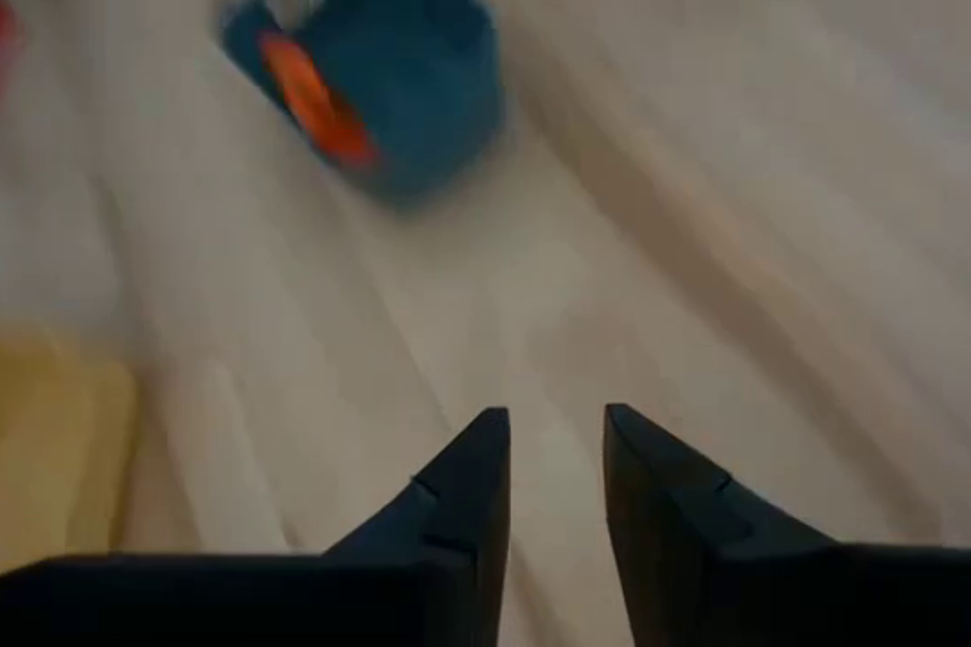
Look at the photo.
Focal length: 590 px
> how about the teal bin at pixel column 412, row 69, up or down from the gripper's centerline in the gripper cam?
up
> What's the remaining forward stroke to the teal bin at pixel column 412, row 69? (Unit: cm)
23.8
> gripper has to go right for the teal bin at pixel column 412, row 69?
No.
